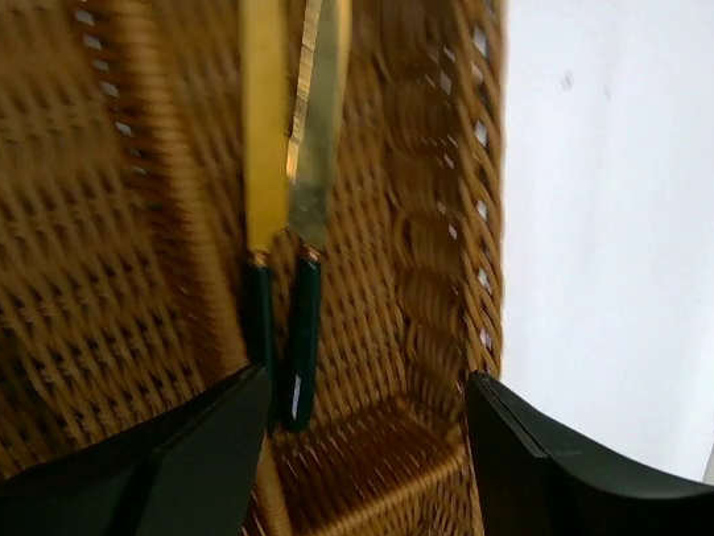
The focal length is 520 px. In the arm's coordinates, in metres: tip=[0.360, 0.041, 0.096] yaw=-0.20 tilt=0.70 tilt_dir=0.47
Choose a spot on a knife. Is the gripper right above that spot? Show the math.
Knife: at (268, 177)
Spot straight below the gripper: (267, 294)
Error right in the picture ~ 0.006 m
Error up in the picture ~ 0.044 m
Picture right, in the arm's axes = (cos(yaw), sin(yaw)) = (cos(-0.20), sin(-0.20)) = (0.980, -0.199)
Picture up, in the arm's axes = (-sin(yaw), cos(yaw)) = (0.199, 0.980)
Move = error right * picture right + error up * picture up = 0.006 * (0.980, -0.199) + 0.044 * (0.199, 0.980) = (0.015, 0.042) m
New position = tip + move = (0.360, 0.041) + (0.015, 0.042) = (0.375, 0.083) m
Distance to move = sqrt(0.015**2 + 0.042**2) = 0.045 m
Lined up (within 0.02 m)? 0.045 >= 0.02, so no
